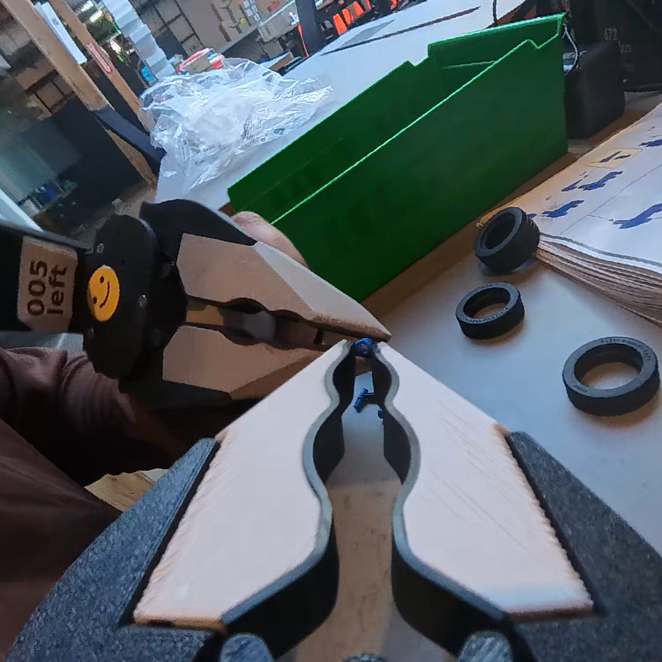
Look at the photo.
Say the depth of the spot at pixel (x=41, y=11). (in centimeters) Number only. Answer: 462.7
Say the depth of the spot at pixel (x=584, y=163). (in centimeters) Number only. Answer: 38.1
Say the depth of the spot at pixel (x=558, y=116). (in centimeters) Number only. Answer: 41.0
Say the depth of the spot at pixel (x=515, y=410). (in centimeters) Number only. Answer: 24.6
